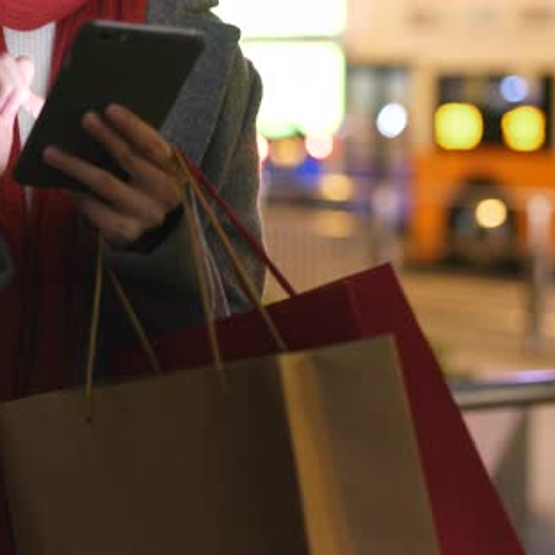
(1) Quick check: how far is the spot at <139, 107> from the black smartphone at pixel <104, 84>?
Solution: Roughly 0.04 meters
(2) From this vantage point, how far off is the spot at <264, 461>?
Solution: Roughly 1.55 meters
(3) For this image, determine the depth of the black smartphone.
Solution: Roughly 1.60 meters
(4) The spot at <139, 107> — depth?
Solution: Roughly 1.63 meters
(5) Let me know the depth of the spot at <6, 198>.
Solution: Roughly 1.72 meters
